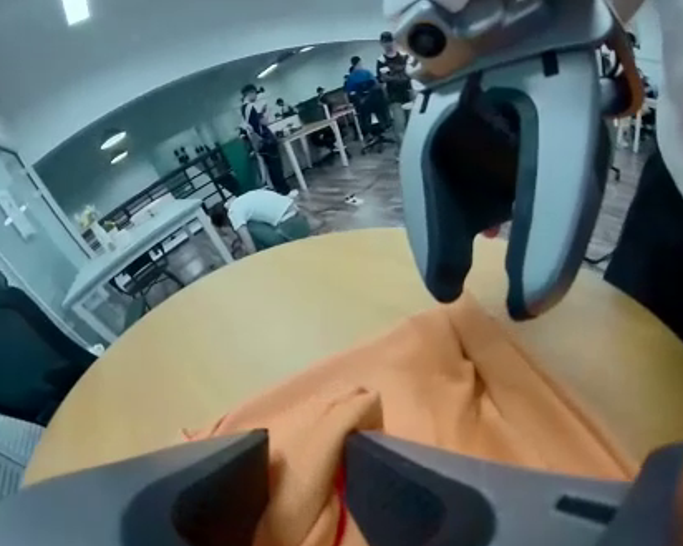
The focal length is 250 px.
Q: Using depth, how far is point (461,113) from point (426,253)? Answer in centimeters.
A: It comes to 7cm.
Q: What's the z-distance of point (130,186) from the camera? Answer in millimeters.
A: Maybe 2927mm.
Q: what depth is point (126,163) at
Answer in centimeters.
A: I'd estimate 283cm.
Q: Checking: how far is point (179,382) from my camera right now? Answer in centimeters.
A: Point (179,382) sits about 26cm away.
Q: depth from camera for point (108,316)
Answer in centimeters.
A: Approximately 176cm.
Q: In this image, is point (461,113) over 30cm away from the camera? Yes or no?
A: no
